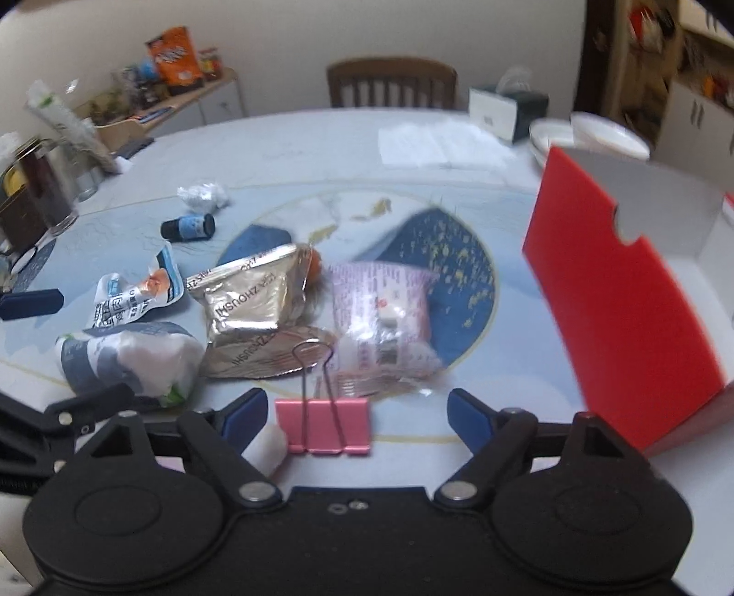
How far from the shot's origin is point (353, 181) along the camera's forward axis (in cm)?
38.4

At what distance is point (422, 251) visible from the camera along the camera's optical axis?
296mm

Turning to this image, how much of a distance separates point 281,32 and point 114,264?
3.627ft

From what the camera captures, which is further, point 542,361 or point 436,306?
point 436,306

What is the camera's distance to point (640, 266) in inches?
5.13

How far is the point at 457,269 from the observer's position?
27.9cm

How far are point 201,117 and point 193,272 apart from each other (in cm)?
86.4

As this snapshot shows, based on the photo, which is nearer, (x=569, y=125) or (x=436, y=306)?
(x=436, y=306)

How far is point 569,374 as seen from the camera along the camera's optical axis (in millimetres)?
207

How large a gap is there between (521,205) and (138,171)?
0.65 metres

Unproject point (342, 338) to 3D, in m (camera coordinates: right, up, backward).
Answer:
(-0.009, -0.014, -0.201)

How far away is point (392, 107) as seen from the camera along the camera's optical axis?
43.35 inches

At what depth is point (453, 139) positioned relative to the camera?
1.458 ft

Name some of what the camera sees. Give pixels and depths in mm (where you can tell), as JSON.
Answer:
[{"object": "pink clear bag", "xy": [381, 317]}, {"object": "pink binder clip", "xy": [324, 424], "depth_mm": 185}, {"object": "gold foil wrapper", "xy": [253, 303], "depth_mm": 215}]

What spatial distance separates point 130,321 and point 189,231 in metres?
0.12

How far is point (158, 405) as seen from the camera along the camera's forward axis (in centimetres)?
19.6

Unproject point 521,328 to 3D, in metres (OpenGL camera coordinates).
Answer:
(0.122, -0.012, -0.236)

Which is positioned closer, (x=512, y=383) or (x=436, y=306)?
(x=512, y=383)
